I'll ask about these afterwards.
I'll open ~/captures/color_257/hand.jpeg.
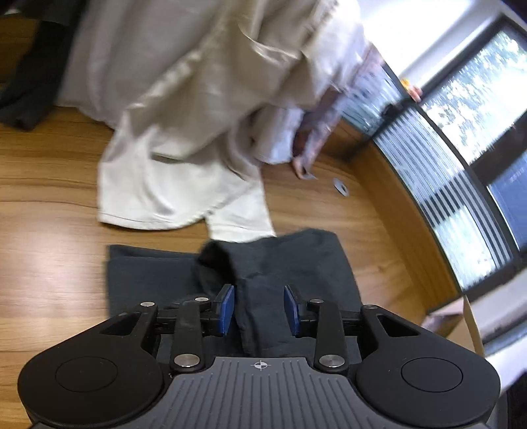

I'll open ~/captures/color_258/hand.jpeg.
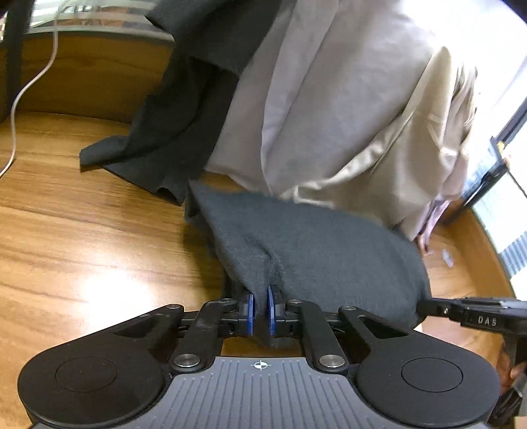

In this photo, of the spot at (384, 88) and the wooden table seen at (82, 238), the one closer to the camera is the wooden table seen at (82, 238).
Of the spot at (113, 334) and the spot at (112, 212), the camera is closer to the spot at (113, 334).
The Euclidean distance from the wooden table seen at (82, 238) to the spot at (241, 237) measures one hundred fifty-six millimetres.
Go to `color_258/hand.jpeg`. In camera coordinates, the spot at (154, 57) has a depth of two hundred thirty-eight millimetres.
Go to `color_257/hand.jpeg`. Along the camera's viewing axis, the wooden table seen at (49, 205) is one hundred eighty-nine millimetres out.
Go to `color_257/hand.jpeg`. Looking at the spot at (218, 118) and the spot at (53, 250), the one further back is the spot at (218, 118).
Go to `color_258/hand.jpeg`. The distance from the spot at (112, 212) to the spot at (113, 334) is one hundred eighty-nine millimetres.
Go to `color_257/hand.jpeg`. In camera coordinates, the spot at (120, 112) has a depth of two hundred seventy-five millimetres.
